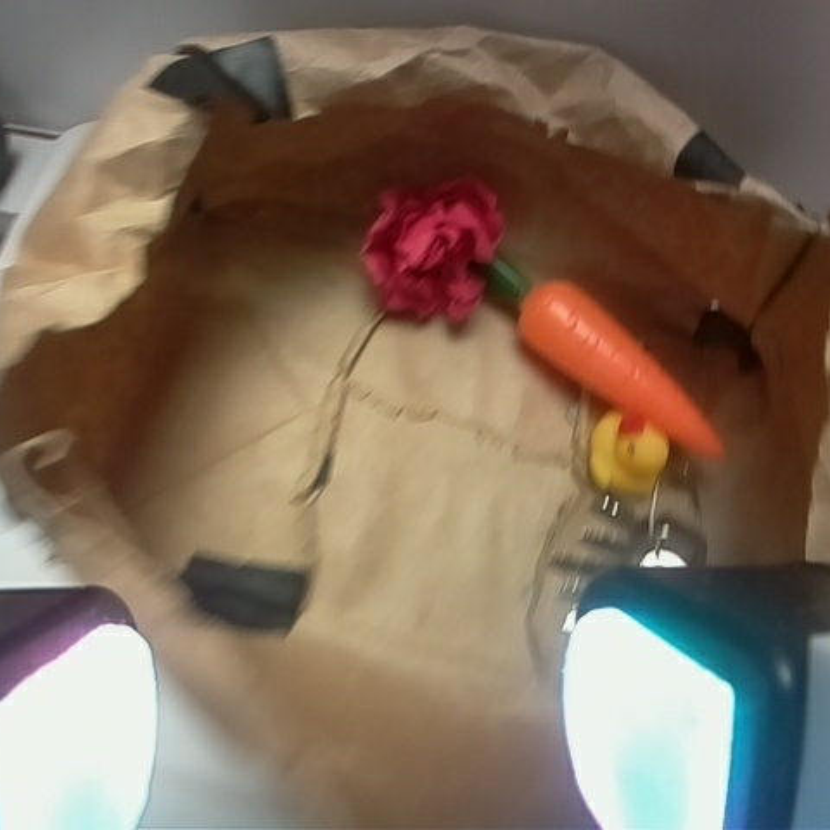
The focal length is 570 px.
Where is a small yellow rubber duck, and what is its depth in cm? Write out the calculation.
Location: (630, 450)
Opposite edges: (590, 445), (665, 465)
Size in pixels = √((665 − 590)² + (465 − 445)²) = 78 px
Actual size ≈ 2.9 cm
Depth = focal length × actual size / size in pixels = 570 × 2.9 / 78 = 21.2 cm
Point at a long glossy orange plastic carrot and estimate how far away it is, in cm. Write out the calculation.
Location: (564, 327)
Opposite edges: (527, 296), (723, 453)
Size in pixels = √((723 − 527)² + (453 − 296)²) = 251 px
Actual size ≈ 9.9 cm
Depth = focal length × actual size / size in pixels = 570 × 9.9 / 251 = 22.5 cm
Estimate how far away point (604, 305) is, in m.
0.250
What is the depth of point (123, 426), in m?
0.240
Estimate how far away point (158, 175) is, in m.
0.155
